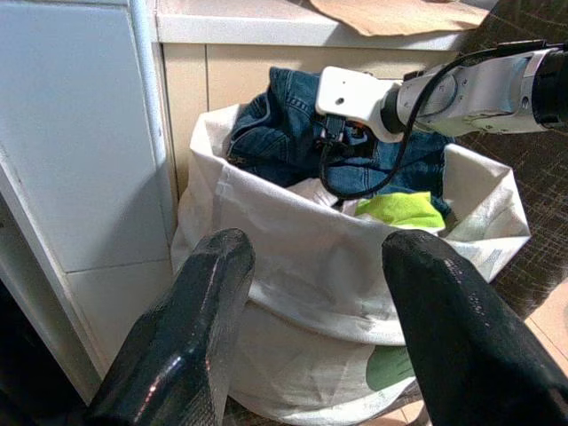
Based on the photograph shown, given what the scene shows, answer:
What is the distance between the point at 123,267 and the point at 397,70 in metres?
0.56

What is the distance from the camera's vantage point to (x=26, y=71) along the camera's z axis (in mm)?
262

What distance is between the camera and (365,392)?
1.430 ft

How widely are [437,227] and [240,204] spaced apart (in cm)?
24.0

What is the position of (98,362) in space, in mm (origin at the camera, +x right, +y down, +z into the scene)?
(-298, 230, 563)

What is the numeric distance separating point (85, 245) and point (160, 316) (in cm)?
39.0

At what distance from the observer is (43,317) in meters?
0.45

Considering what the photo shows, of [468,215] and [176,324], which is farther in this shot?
[468,215]

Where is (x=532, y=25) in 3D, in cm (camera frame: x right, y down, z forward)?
(35.5, -27.7, 52.0)

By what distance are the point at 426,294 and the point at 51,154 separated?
0.34 meters

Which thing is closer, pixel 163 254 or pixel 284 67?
pixel 163 254

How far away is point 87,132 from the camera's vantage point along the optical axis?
30.9 cm

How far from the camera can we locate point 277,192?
0.29 meters

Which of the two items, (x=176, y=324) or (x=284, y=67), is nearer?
(x=176, y=324)

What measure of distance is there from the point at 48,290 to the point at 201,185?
0.25m

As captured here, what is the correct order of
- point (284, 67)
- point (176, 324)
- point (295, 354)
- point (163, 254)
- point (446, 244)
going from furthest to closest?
point (284, 67), point (163, 254), point (295, 354), point (446, 244), point (176, 324)

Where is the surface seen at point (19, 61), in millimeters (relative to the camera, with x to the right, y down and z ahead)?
(-193, -111, 257)

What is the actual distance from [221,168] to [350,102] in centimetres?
14.3

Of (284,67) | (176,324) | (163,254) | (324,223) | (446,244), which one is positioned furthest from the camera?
(284,67)

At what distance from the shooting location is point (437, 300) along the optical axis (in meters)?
0.07

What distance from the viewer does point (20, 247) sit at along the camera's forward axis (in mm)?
367

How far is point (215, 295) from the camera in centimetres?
6.7

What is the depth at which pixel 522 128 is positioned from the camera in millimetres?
277
